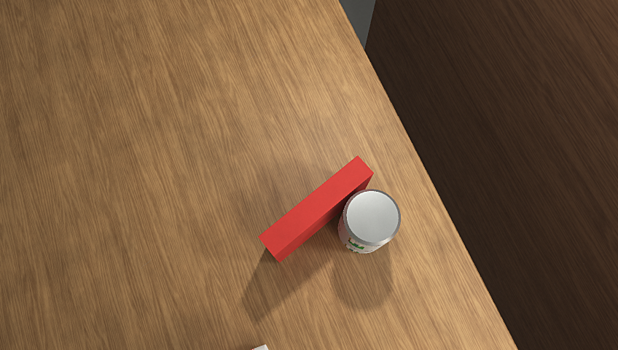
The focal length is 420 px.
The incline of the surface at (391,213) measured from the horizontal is 0 deg.
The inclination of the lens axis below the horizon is 74 deg.
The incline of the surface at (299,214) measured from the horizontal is 0 deg.
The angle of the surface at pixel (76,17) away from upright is 90 deg.
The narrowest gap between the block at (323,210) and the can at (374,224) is 0.2 inches.
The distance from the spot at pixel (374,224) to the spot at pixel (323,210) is 2.6 inches.
